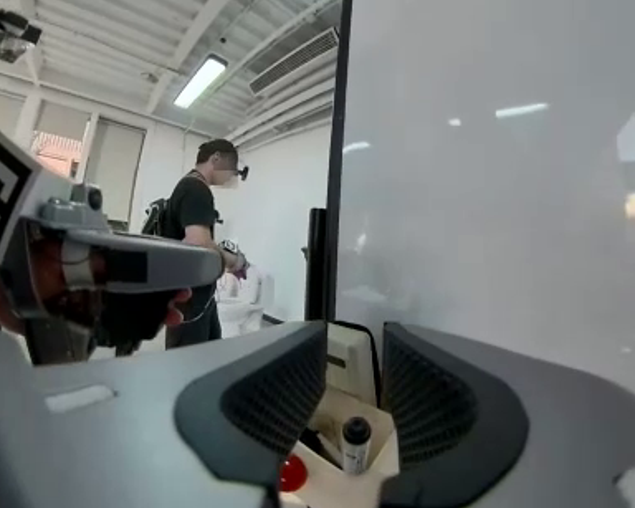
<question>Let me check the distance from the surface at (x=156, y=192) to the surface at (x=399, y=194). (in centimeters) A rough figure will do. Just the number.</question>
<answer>465</answer>
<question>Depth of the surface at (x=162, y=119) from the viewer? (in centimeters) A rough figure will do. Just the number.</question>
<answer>345</answer>
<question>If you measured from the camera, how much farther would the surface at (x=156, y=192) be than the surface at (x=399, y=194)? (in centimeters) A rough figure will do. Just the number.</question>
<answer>360</answer>
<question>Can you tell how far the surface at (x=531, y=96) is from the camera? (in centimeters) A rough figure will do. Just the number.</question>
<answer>14</answer>
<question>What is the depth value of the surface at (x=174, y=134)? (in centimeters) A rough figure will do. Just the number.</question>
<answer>384</answer>
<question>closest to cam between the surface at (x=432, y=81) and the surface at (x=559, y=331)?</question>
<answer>surface at (x=559, y=331)</answer>
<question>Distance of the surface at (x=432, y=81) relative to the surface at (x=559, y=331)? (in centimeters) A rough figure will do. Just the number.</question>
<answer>26</answer>
